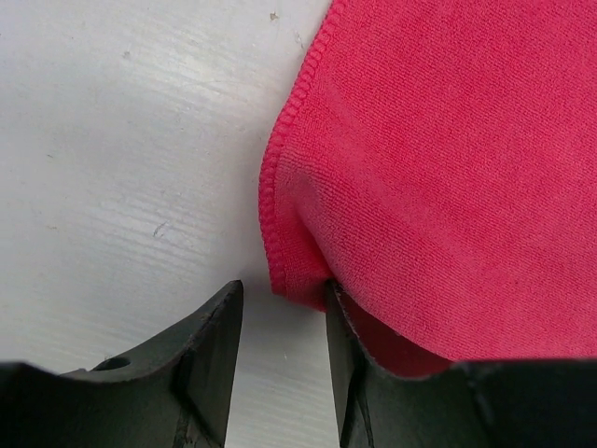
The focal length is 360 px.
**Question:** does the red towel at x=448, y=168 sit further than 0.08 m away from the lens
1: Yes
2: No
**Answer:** 1

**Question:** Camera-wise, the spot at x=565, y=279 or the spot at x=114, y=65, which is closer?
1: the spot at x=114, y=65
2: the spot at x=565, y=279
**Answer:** 1

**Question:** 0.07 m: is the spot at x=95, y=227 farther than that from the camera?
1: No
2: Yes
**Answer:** 2

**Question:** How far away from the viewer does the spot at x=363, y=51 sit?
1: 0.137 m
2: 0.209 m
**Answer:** 1

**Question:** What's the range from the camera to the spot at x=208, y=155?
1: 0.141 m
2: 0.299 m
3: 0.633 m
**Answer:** 1

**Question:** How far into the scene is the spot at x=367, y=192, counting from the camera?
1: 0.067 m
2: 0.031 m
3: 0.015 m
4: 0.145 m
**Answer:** 4

